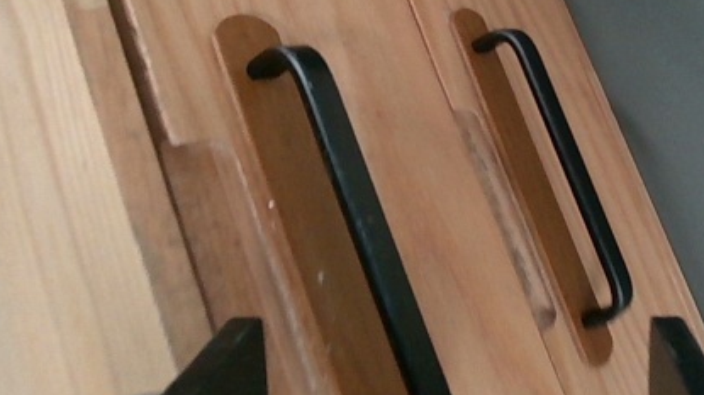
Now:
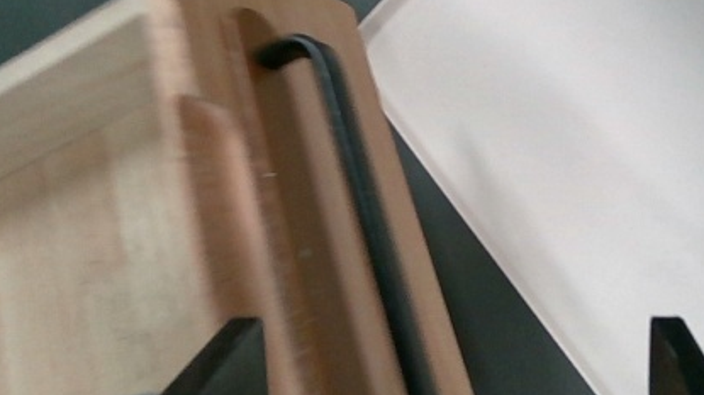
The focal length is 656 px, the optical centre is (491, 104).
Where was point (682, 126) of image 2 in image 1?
out of view
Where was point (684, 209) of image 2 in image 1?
out of view
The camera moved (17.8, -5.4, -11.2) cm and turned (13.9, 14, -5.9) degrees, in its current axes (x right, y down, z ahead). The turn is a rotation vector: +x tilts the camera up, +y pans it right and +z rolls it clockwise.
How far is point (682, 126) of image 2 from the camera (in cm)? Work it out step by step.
Same point in image 1: out of view, so can't triangulate
Depth ≈ 44.7 cm
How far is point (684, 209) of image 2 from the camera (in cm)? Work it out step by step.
Same point in image 1: out of view, so can't triangulate
Depth ≈ 43.9 cm
